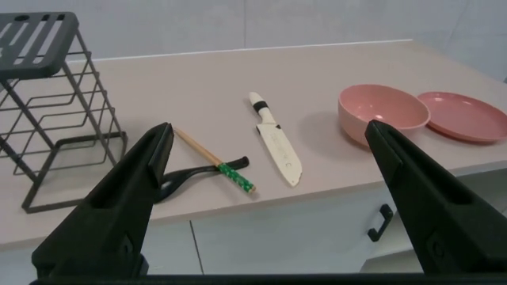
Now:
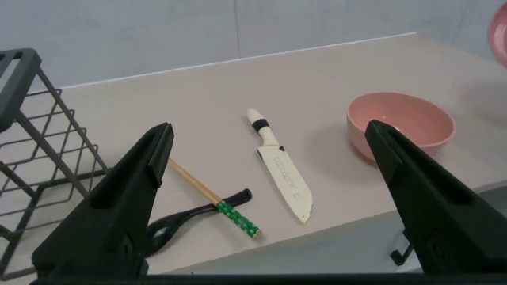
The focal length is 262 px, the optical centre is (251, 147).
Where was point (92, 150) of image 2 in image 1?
[111, 112]
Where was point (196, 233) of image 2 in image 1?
[199, 188]
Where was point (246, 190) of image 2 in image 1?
[245, 157]
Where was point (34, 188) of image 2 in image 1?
[53, 143]
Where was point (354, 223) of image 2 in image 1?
[336, 190]
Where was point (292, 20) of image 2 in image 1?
[297, 17]
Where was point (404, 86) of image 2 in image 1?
[394, 84]
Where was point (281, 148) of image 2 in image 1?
[278, 126]
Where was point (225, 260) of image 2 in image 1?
[222, 211]
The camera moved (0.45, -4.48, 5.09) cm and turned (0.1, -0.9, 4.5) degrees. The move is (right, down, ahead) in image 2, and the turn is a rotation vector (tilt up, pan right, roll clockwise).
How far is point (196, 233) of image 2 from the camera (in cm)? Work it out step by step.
Same point in image 1: (199, 188)
Lens distortion: small
Without the rotation = (199, 188) rotated by (-0.1, 0.9, -4.5) degrees = (207, 192)
Parallax in y = 192 - 233 = -41 px
Pixels from centre = 192 - 147 = 45 px
Depth = (focal length * move down - pixels from centre * move ahead) / parallax = (262 * (-4.48) - 45 * 5.09) / (-41) = (-1173.76 - 229.05) / (-41) = -1402.81 / (-41) = 34.2 cm
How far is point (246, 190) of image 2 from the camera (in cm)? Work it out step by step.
Same point in image 1: (245, 157)
Lens distortion: small
Without the rotation = (245, 157) rotated by (-0.1, 0.9, -4.5) degrees = (250, 158)
Parallax in y = 158 - 190 = -32 px
Pixels from centre = 158 - 147 = 11 px
Depth = (focal length * move down - pixels from centre * move ahead) / parallax = (262 * (-4.48) - 11 * 5.09) / (-32) = (-1173.76 - 55.99) / (-32) = -1229.75 / (-32) = 38.4 cm
